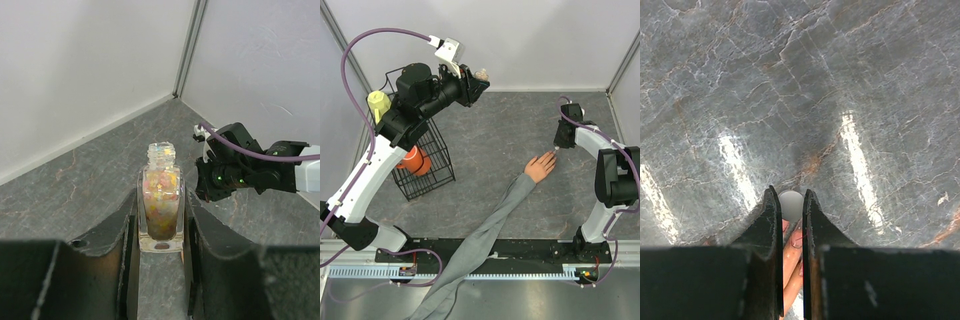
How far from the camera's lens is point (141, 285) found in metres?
0.54

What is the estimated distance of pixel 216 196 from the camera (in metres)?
0.56

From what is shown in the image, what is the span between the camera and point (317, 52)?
23.79 inches

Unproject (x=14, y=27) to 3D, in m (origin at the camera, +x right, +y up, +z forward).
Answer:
(-0.254, 0.232, 0.461)

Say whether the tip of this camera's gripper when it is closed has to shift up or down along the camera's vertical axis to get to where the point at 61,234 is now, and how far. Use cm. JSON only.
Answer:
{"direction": "down", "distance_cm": 14.7}

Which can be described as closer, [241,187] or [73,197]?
[241,187]

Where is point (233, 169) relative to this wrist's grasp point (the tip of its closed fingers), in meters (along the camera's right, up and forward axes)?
(0.132, 0.001, 0.327)

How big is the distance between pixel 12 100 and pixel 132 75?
1.105ft

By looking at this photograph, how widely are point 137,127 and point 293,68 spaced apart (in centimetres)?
46.5

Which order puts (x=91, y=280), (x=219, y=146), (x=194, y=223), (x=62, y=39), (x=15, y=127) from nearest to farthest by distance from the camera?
(x=91, y=280) < (x=194, y=223) < (x=219, y=146) < (x=62, y=39) < (x=15, y=127)

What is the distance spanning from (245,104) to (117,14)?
451 millimetres

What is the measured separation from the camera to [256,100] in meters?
0.78

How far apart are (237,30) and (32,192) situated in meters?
0.69

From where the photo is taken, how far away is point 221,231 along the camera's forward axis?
94 millimetres

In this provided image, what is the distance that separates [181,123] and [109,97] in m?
0.25

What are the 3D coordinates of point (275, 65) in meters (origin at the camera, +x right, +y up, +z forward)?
(0.310, 0.253, 0.689)

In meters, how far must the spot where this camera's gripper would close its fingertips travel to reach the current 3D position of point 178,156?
0.63

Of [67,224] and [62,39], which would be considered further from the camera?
[67,224]

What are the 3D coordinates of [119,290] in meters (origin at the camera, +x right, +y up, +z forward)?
(-0.013, -0.042, 0.084)

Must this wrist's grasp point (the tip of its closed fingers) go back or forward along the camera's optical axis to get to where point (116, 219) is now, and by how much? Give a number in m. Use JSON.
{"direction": "back", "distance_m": 0.045}

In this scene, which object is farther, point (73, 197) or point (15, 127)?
point (73, 197)

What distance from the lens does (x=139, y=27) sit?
65.9 centimetres

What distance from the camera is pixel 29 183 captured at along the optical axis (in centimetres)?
64.5

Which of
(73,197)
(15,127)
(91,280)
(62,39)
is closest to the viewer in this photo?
(91,280)

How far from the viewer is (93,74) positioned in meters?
0.65

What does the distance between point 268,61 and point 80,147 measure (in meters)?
0.57

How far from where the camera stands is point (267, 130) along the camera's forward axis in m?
0.80
